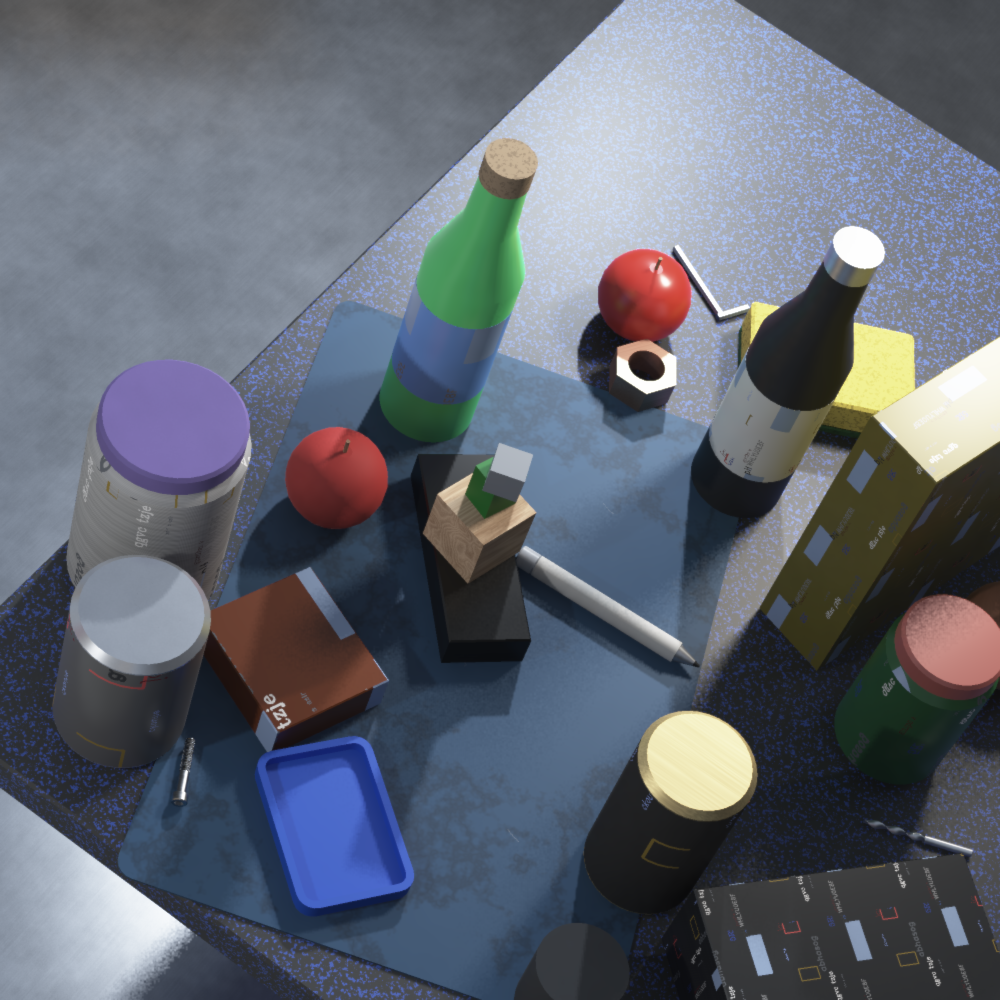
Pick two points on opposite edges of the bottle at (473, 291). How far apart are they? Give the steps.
Physical size ≈ 5.9 cm
Edges: (418, 273), (514, 305)
Apparent size = √((514 - 418)² + (305 - 273)²) = 101 px
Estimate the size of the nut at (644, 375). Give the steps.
Physical size ≈ 4.3 cm
Edges: (614, 357), (671, 393)
Apparent size = √((671 - 614)² + (393 - 357)²) = 67 px
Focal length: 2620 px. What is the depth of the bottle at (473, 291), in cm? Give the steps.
Depth = focal length × physical size / apparent size = 2620 × 5.9 / 101 = 153.0 cm
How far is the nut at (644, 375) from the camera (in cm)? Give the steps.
Depth = focal length × physical size / apparent size = 2620 × 4.3 / 67 = 168.1 cm
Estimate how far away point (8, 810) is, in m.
2.109
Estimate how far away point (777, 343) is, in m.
1.526
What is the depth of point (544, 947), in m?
1.386
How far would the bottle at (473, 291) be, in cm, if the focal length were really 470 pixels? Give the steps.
Depth = focal length × physical size / apparent size = 470 × 5.9 / 101 = 27.5 cm
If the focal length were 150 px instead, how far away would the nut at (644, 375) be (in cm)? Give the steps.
Depth = focal length × physical size / apparent size = 150 × 4.3 / 67 = 9.6 cm
